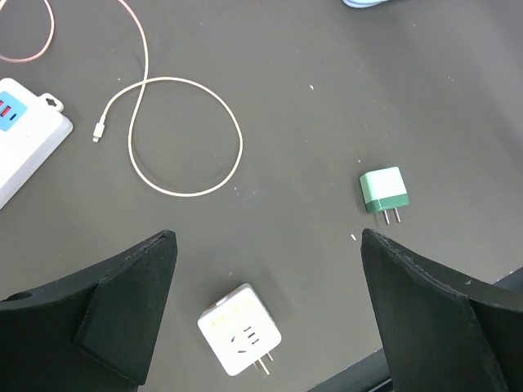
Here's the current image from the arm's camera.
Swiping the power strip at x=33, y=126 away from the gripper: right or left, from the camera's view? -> left
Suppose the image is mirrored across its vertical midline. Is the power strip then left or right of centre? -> right
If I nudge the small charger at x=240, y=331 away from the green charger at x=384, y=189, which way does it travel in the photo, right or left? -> left
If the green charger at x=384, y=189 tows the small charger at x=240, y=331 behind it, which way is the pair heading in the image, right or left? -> right
